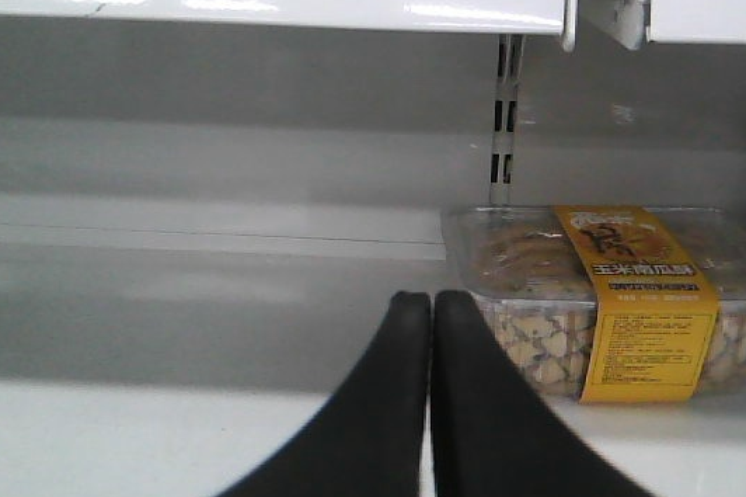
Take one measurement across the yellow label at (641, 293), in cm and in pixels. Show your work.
Actual size ≈ 14.8 cm
Endpoints: (629, 206), (657, 401)
Apparent size = √((657 - 629)² + (401 - 206)²) = 197 px
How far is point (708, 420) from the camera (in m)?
0.448
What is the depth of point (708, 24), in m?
0.205
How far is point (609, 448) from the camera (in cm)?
42.2
